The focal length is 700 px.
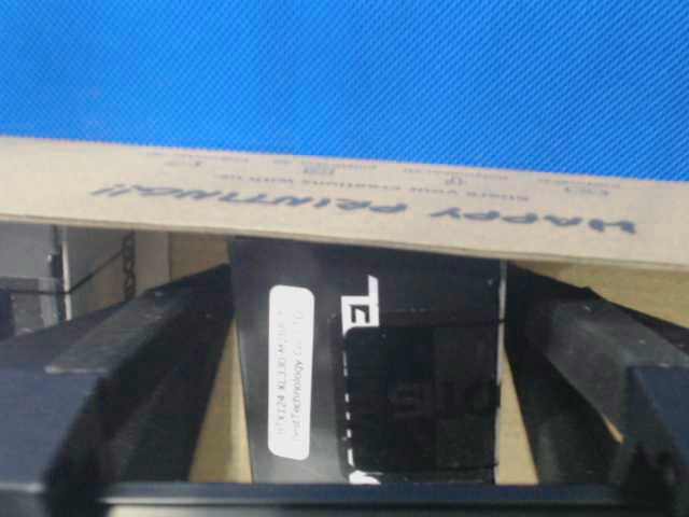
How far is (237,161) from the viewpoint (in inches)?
6.21

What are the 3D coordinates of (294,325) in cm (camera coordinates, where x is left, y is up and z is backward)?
(0.8, -1.1, -12.9)

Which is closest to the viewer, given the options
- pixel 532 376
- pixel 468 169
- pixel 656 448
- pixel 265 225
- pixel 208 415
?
pixel 656 448

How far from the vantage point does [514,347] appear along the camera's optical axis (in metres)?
0.137

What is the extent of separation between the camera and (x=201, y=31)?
0.164m

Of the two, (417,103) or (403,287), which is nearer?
(403,287)

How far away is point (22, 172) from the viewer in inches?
5.37

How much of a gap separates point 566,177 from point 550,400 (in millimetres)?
57

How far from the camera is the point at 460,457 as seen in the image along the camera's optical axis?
13.1 cm

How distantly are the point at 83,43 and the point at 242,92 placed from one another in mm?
40

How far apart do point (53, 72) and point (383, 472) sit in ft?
0.405

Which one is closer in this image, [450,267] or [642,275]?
[450,267]

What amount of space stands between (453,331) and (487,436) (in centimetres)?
2.2

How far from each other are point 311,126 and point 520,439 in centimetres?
10.0

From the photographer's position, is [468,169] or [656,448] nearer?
[656,448]

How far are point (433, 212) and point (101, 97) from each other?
9.7 cm

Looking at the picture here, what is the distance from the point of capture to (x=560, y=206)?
0.128 metres

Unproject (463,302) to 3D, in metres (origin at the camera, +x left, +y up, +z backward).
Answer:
(-0.022, -0.006, -0.124)

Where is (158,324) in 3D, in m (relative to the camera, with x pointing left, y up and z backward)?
(0.029, -0.009, -0.112)

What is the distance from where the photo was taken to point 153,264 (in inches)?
6.61

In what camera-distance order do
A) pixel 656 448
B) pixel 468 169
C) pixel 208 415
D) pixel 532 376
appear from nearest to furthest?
pixel 656 448 → pixel 532 376 → pixel 468 169 → pixel 208 415

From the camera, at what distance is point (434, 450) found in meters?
0.131

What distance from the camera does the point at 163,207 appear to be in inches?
4.53
